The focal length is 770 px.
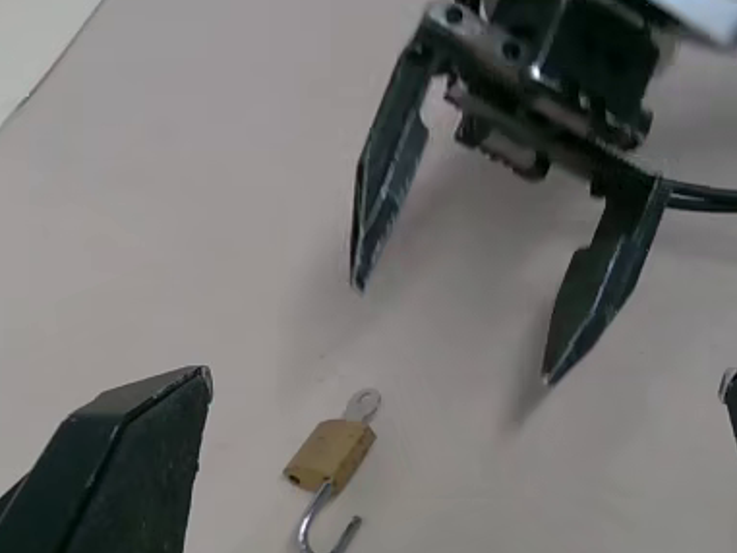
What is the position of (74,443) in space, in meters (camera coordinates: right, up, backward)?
(-0.028, -0.016, -0.073)

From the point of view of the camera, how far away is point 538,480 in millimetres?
238

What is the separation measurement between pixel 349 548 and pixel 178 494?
143 mm

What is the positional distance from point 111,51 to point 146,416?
0.364m

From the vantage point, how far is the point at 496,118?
9.72 inches

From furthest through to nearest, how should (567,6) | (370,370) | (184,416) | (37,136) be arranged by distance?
(37,136)
(370,370)
(567,6)
(184,416)

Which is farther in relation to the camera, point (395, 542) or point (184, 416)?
point (395, 542)

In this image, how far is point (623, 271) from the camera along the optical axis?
0.230 m

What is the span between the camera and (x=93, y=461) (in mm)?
70

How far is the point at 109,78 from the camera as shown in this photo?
38.8 cm

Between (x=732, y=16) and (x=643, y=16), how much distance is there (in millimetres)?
35

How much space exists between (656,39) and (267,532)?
17.8cm

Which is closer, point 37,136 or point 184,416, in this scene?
point 184,416

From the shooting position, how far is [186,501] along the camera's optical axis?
0.303 feet

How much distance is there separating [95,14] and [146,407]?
0.397 metres

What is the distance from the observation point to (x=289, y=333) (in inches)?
10.95

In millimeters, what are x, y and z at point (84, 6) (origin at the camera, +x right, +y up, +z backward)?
(-146, 138, -412)

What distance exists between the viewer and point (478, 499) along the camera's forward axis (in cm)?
23.3

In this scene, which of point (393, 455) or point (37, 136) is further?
point (37, 136)

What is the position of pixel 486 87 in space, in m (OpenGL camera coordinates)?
(0.036, 0.057, -0.238)

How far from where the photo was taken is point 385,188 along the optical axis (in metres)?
0.237

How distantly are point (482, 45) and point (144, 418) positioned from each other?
0.174 meters

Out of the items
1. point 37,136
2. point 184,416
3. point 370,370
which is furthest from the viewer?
point 37,136
